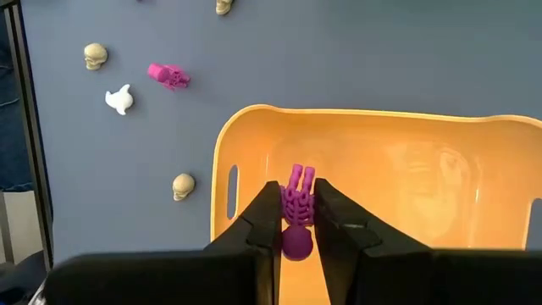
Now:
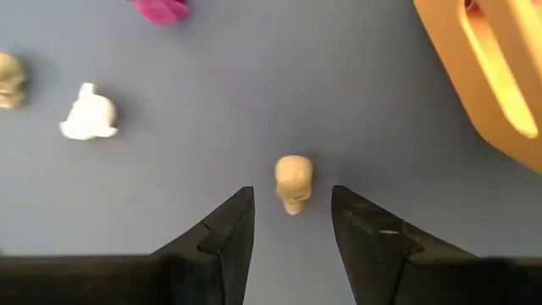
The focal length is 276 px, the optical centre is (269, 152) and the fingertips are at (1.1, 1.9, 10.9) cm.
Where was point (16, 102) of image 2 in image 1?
[93, 68]
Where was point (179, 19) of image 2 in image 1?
[180, 87]
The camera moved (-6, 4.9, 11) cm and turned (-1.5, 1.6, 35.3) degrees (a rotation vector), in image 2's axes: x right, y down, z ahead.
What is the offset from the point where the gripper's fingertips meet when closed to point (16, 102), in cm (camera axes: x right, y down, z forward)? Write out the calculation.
Match in image 1: (93, 68)
Lens distortion: small
With the camera's turn undone = (93, 68) rotated by (1.5, -1.6, -35.3) degrees = (63, 181)
Shift in y = 181 - 102 = 79 px
Pixels from centre = 181 - 152 = 29 px
Depth = (focal length × move down - pixels from centre × move ahead) / shift = (276 × 4.9 - 29 × 11) / 79 = (1352.4 - 319) / 79 = 1033.4 / 79 = 13.1 cm
Right of the camera = (x - centre x) × depth / focal length = (16 - 269) × 13.1 / 276 = -12.0 cm
Down from the camera = (y - centre y) × depth / focal length = (102 - 152) × 13.1 / 276 = -2.4 cm
Offset = (right, down, depth) - fingertips = (-12.0, -2.4, 13.1) - (1.1, 1.9, 10.9) = (-13.1, -4.3, 2.2) cm
Between the fingers? no
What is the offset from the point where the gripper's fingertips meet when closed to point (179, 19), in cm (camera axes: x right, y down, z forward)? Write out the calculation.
Match in image 1: (180, 87)
Lens distortion: small
With the camera's turn undone = (180, 87) rotated by (1.5, -1.6, -35.3) degrees = (148, 146)
Shift in y = 146 - 19 = 127 px
Pixels from centre = 146 - 152 = -6 px
Depth = (focal length × move down - pixels from centre × move ahead) / shift = (276 × 4.9 - (-6) × 11) / 127 = (1352.4 - (-66)) / 127 = 1418.4 / 127 = 11.2 cm
Right of the camera = (x - centre x) × depth / focal length = (179 - 269) × 11.2 / 276 = -3.7 cm
Down from the camera = (y - centre y) × depth / focal length = (19 - 152) × 11.2 / 276 = -5.4 cm
Offset = (right, down, depth) - fingertips = (-3.7, -5.4, 11.2) - (1.1, 1.9, 10.9) = (-4.8, -7.3, 0.3) cm
Between the fingers? no
